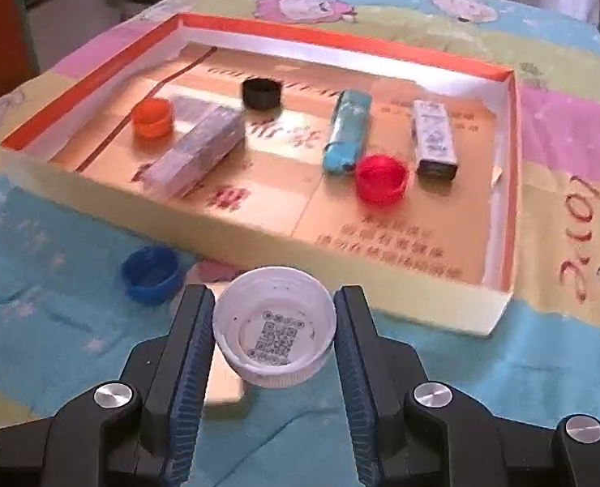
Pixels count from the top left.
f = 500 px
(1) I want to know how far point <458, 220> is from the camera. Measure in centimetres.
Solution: Around 27.7 centimetres.
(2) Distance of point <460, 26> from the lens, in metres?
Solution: Around 0.489 metres.
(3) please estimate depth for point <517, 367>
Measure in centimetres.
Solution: Around 21.1 centimetres.
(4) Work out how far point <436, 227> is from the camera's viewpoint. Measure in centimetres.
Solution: Around 27.2 centimetres.
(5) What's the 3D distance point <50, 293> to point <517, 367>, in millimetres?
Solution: Around 230 millimetres.
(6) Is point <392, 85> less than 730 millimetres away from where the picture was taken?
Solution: Yep.
